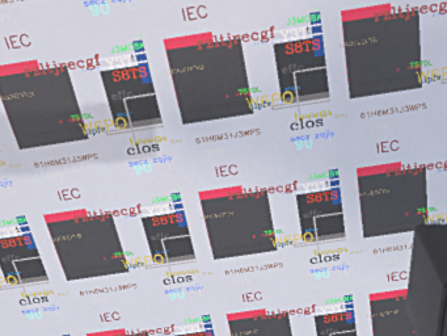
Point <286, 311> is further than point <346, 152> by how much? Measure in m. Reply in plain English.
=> Measured from the camera, point <286, 311> sits behind point <346, 152> by 0.033 m.
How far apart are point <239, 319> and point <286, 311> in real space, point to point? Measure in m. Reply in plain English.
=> The direct distance between point <239, 319> and point <286, 311> works out to 0.018 m.
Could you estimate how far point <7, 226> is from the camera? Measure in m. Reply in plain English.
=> The camera's distance to point <7, 226> comes out to 0.210 m.
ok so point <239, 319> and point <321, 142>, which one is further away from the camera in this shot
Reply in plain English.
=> Comparing point <239, 319> with point <321, 142>, the object at greater depth is point <239, 319>.
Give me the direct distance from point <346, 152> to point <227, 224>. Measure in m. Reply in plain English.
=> A string stretched from point <346, 152> to point <227, 224> would measure 0.049 m.
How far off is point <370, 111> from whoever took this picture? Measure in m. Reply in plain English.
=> Point <370, 111> has a depth from the camera of 0.186 m.
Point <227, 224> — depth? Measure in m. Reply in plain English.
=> In camera coordinates, point <227, 224> has a depth of 0.208 m.
